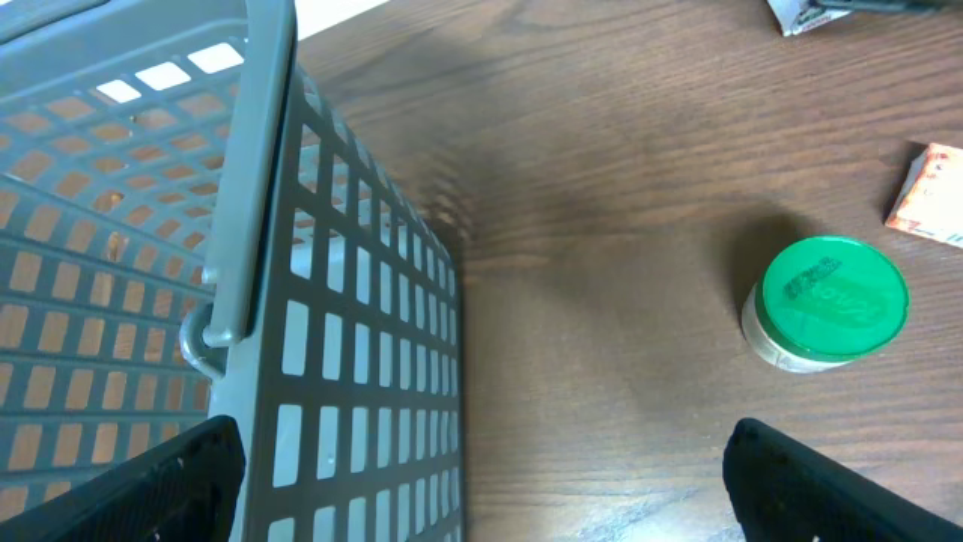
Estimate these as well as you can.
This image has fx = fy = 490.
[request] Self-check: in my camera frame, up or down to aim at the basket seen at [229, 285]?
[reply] up
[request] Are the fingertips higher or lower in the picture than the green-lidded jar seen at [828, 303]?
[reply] lower
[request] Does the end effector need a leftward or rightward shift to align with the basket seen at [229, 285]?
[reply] left
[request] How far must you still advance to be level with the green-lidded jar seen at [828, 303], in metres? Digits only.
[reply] 0.15
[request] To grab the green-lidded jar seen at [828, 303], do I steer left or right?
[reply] right
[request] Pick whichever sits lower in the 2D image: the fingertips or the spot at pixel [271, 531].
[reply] the spot at pixel [271, 531]
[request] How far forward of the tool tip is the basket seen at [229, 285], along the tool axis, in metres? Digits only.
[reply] 0.04
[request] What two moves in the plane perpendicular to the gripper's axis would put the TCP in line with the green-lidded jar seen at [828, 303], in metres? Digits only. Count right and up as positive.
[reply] (0.18, -0.05)
